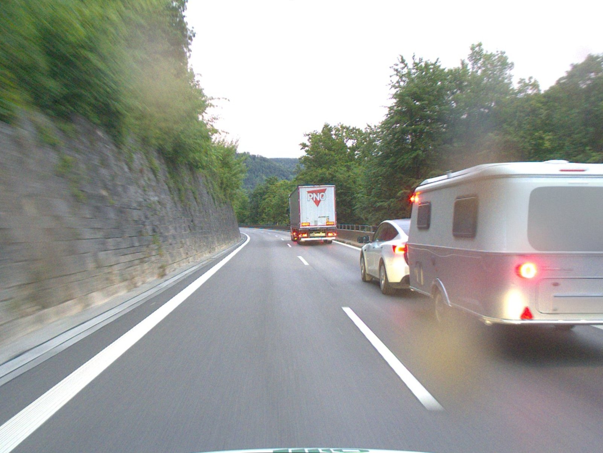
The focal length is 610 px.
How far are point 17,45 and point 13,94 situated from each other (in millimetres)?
776

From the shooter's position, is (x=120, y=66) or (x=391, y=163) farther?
(x=391, y=163)

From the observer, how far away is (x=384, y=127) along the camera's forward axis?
67.3 metres

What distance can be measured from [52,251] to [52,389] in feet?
15.7

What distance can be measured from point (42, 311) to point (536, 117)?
6335 cm

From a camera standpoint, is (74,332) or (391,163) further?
(391,163)

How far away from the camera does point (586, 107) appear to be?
50.1m

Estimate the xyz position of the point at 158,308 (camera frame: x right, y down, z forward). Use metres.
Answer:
(-2.68, 1.47, 11.36)

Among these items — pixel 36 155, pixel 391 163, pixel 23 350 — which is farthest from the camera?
pixel 391 163

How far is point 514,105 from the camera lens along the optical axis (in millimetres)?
61026

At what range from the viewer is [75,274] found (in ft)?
35.7

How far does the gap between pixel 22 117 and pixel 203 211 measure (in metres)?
24.8

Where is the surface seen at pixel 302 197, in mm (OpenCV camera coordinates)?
(35, -1839, 40630)

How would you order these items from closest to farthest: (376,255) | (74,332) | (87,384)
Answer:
(87,384)
(74,332)
(376,255)

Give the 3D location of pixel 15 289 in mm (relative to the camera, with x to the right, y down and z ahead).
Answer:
(-3886, 814, 8182)

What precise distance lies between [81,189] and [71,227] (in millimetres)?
1626

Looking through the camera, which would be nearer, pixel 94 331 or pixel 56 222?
pixel 94 331

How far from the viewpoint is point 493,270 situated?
22.4ft

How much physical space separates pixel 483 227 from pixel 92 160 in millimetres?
9963

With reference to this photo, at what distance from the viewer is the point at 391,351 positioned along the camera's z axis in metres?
7.42

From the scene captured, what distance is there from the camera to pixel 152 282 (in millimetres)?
16194

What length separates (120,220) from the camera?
596 inches

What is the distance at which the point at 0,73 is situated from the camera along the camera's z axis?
30.4 feet
